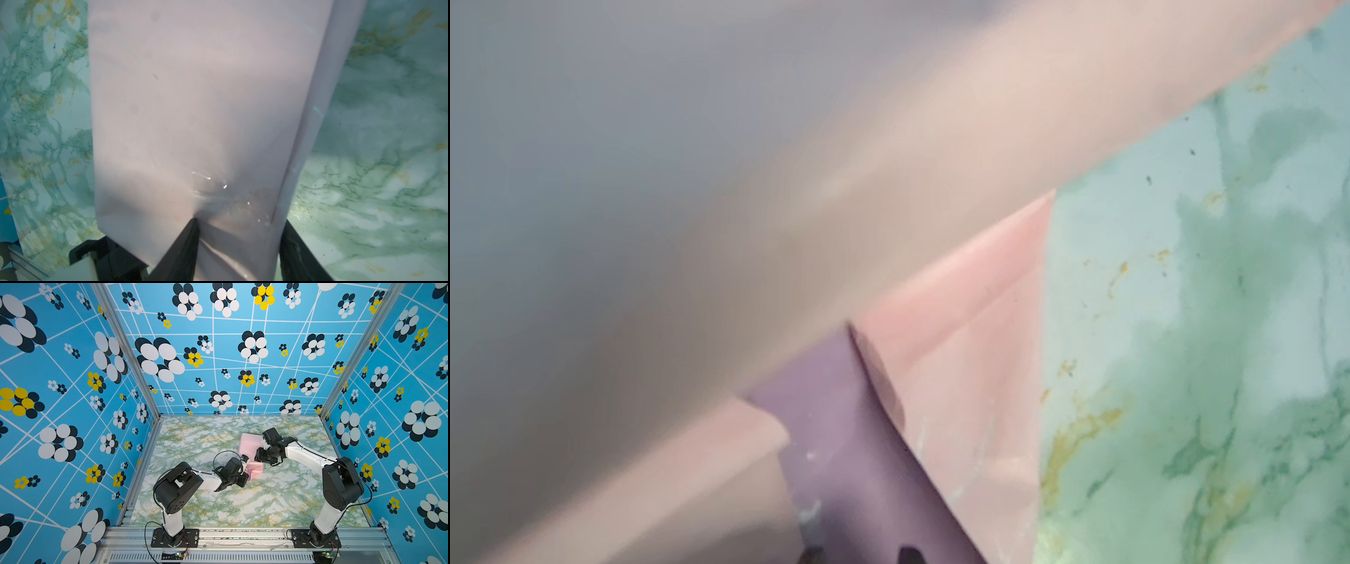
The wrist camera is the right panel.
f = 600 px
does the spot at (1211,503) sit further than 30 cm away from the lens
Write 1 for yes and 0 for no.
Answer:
0
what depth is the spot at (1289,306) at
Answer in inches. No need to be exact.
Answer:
~6 in.
